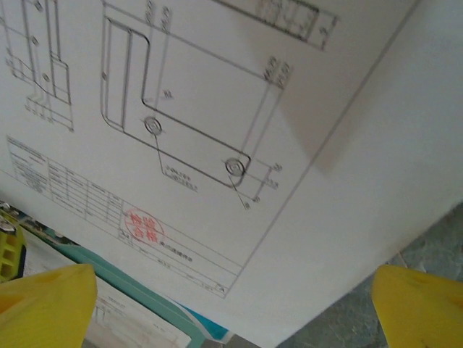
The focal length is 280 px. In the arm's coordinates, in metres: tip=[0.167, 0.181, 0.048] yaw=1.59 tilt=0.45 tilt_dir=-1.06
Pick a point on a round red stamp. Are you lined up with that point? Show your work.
Round red stamp: pixel (141, 227)
Spot straight below the gripper: (267, 211)
Offset right in the image ≈ -0.069 m
Offset up in the image ≈ -0.035 m
Image right, in the arm's axes = (cos(yaw), sin(yaw)) = (cos(1.59), sin(1.59)) = (-0.019, 1.000)
Image up, in the arm's axes = (-sin(yaw), cos(yaw)) = (-1.000, -0.019)
Move = offset right × image right + offset up × image up = -0.069 × (-0.019, 1.000) + (-0.035) × (-1.000, -0.019) = (0.036, -0.068) m
New position = tip + move = (0.167, 0.181) + (0.036, -0.068) = (0.203, 0.113) m
Distance to move = √(0.036² + (-0.068)²) = 0.077 m
Lined up (within 0.02 m)? 0.077 ≥ 0.02, so no
